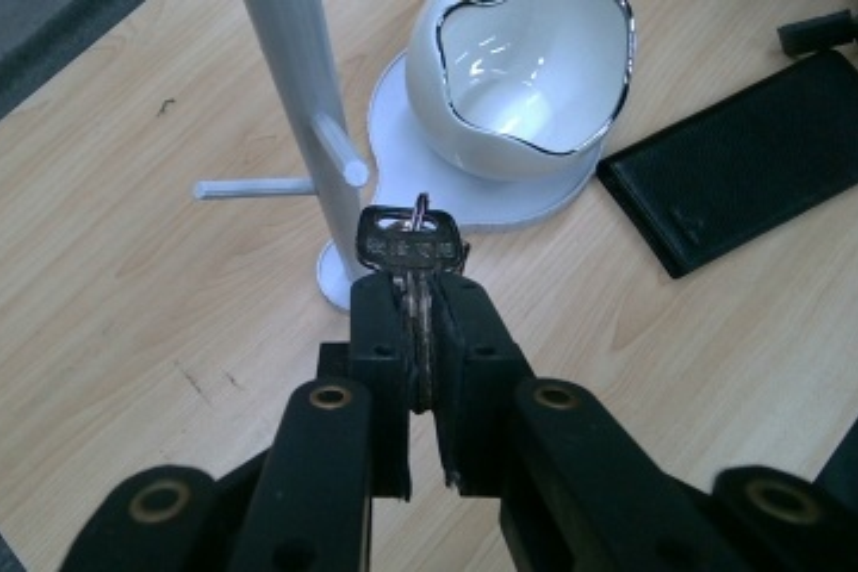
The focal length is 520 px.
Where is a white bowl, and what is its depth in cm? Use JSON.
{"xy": [518, 65], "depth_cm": 36.8}
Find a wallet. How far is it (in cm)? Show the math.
Position in the image: (716, 179)
Edges: (719, 104), (779, 223)
Apparent size = √((779 - 719)² + (223 - 104)²) = 133 px
Real size ≈ 9.1 cm
Depth = focal length · real size / apparent size = 520 · 9.1 / 133 = 35.6 cm
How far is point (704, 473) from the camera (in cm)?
30.3
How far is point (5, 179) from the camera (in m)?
0.400
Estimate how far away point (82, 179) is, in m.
0.395
